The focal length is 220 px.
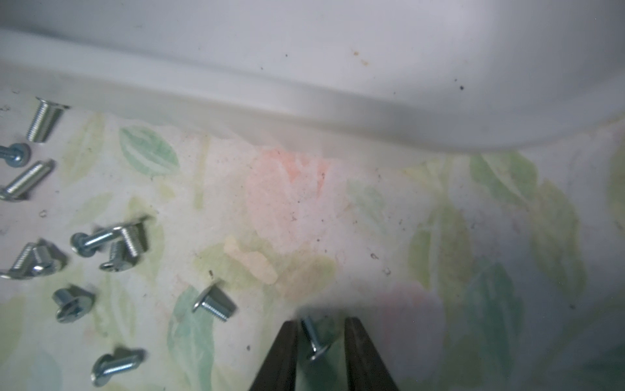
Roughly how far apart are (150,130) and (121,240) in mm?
52

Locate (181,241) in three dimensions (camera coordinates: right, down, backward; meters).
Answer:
(-0.064, 0.018, -0.106)

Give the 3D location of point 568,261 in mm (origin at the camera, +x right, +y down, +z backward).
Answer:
(108, 24, -93)

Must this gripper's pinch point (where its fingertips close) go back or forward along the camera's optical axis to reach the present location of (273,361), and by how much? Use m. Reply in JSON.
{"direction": "back", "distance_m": 0.025}

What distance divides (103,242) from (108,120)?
0.190 ft

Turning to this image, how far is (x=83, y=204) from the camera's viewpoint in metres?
0.11

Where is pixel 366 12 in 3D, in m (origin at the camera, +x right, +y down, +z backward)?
(0.025, -0.083, -0.104)

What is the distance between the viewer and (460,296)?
0.10 m

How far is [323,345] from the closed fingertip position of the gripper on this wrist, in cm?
1.0

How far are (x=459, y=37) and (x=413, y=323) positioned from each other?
12.2 centimetres

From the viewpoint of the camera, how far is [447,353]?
9.4cm

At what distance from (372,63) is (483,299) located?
11.0cm

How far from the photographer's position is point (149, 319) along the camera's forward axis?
4.14 inches

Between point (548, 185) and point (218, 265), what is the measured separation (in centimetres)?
15.1

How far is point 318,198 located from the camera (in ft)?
0.34

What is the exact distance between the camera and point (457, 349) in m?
0.09

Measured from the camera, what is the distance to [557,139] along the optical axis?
9.6cm

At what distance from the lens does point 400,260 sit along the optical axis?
98 mm

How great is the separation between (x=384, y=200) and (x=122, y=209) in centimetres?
12.8

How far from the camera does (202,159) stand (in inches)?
4.25

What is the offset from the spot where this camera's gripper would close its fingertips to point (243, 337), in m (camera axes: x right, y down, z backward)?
(-0.033, 0.007, -0.006)

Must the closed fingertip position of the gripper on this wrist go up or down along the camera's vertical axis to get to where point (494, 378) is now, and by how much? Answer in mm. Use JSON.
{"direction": "down", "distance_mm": 19}
